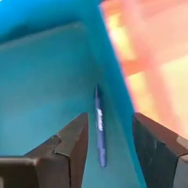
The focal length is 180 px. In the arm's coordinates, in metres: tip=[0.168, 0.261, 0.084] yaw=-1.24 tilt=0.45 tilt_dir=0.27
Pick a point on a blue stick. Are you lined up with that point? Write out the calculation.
Blue stick: pixel (100, 124)
Going straight down, the gripper lands at: (104, 115)
Gap right in the picture ≈ -0.005 m
Gap up in the picture ≈ -0.010 m
Picture right, in the arm's axes = (cos(yaw), sin(yaw)) = (cos(-1.24), sin(-1.24)) = (0.325, -0.946)
Picture up, in the arm's axes = (-sin(yaw), cos(yaw)) = (0.946, 0.325)
Move = gap right × picture right + gap up × picture up = -0.005 × (0.325, -0.946) + (-0.010) × (0.946, 0.325) = (-0.011, 0.001) m
New position = tip + move = (0.168, 0.261) + (-0.011, 0.001) = (0.157, 0.262) m
Length of the move = √((-0.011)² + 0.001²) = 0.011 m
Lined up (within 0.02 m)? 0.011 < 0.02, so yes
